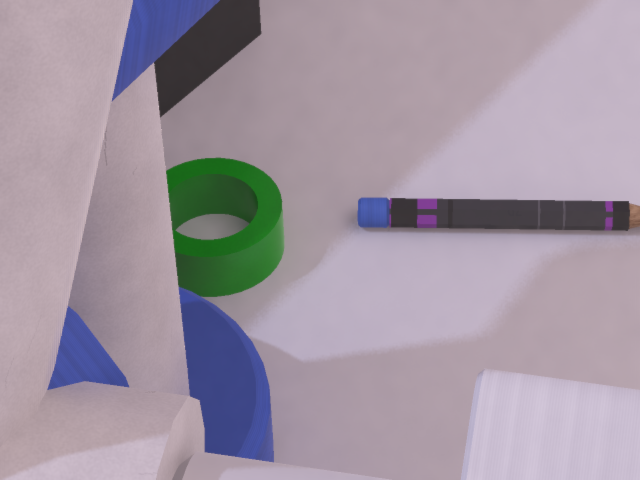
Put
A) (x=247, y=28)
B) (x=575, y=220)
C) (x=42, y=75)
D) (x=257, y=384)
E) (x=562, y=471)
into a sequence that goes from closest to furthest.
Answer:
1. (x=42, y=75)
2. (x=562, y=471)
3. (x=257, y=384)
4. (x=575, y=220)
5. (x=247, y=28)

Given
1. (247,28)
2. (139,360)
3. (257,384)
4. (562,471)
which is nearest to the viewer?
(562,471)

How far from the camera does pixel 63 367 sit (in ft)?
1.62

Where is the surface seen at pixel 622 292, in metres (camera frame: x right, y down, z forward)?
(0.101, 0.017, 0.716)

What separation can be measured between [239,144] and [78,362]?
0.937 ft

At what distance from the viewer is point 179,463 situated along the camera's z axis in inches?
19.41

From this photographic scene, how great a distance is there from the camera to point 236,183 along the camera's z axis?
735 mm

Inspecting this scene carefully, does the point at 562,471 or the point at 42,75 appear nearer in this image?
the point at 42,75

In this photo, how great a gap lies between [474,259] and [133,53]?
242 millimetres

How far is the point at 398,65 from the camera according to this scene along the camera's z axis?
2.631 ft

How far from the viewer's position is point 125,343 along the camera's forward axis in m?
0.59

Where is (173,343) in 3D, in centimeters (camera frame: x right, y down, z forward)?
(-4.2, 2.9, 61.1)

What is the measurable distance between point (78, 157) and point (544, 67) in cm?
38.1

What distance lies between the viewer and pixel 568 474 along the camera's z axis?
477mm

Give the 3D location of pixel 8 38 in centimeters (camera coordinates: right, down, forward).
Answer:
(-6.0, -3.9, 41.4)

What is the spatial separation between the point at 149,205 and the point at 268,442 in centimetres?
10.8

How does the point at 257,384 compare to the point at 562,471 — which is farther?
the point at 257,384

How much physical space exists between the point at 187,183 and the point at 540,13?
6.68 inches

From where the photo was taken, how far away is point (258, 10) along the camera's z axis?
0.81 m

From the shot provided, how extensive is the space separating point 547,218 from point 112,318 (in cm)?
20.6

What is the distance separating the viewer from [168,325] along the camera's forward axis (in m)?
0.60

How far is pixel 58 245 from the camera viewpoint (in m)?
0.46

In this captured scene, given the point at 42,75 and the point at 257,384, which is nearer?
the point at 42,75
